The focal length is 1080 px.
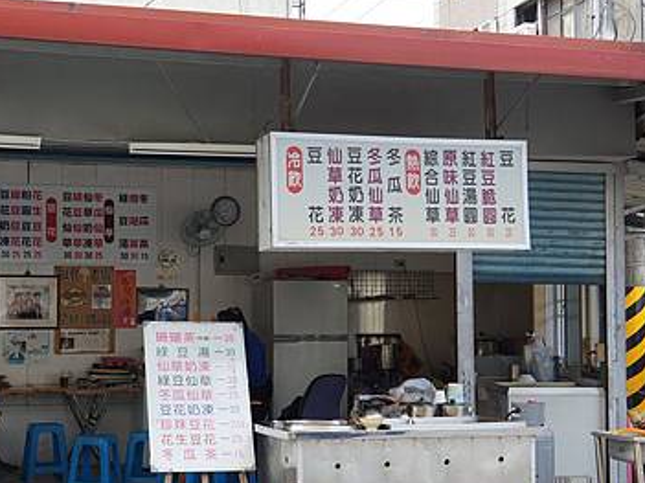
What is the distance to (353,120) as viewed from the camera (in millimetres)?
8424

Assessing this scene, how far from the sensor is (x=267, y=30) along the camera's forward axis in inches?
248

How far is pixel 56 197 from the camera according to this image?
10991mm

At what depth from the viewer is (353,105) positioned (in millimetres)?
8421

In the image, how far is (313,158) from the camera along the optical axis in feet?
22.6

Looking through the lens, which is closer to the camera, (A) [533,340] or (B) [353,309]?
(A) [533,340]

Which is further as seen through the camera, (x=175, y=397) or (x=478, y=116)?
(x=478, y=116)

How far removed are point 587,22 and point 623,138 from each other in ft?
28.7

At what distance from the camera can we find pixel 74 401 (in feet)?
35.4

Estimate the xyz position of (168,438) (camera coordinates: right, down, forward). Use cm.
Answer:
(-101, 128, 695)

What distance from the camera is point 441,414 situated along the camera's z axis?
7.68 meters

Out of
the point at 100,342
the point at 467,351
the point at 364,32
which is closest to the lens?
the point at 364,32

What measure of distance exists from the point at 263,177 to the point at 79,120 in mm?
1675

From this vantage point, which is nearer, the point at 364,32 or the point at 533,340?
the point at 364,32

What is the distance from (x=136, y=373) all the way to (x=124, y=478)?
55.9 inches

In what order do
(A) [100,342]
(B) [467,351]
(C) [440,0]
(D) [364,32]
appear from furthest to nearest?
(C) [440,0], (A) [100,342], (B) [467,351], (D) [364,32]

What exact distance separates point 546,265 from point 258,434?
113 inches

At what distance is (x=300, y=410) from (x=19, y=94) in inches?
152

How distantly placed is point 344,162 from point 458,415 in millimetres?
2015

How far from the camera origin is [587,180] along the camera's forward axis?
29.5 ft

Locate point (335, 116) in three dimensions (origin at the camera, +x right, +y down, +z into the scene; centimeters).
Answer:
(10, -96, 838)

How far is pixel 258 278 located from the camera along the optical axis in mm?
11623

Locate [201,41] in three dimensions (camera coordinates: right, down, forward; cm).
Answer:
(-70, -115, 618)
